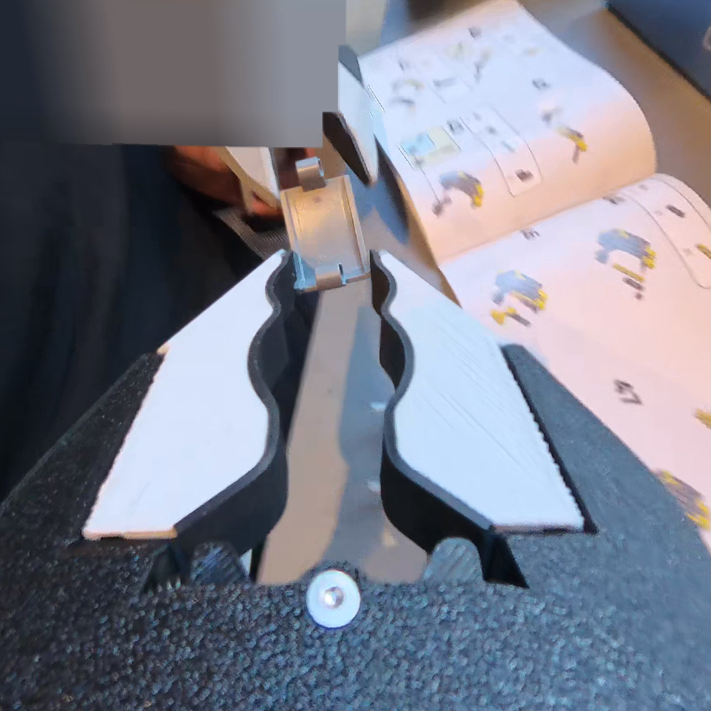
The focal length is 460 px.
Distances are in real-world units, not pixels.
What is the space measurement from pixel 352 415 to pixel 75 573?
19.4 cm

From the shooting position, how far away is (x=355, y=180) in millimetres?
298

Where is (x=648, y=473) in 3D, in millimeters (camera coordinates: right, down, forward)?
(45, 18, 76)

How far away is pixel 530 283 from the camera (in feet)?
0.768

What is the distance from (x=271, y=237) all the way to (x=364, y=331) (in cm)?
10.4

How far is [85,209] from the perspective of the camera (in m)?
0.223

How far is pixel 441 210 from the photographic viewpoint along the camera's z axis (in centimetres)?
24.8

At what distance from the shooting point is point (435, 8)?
0.329 meters

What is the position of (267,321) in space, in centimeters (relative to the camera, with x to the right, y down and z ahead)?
(-2.0, -0.8, 10.1)

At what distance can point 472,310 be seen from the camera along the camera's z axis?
0.238 m

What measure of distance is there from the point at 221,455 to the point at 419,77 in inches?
12.35

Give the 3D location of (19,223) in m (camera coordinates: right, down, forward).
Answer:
(-0.149, -0.059, 0.192)

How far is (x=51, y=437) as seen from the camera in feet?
0.662

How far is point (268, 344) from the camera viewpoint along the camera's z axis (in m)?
0.098

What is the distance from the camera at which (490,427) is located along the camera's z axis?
0.081m
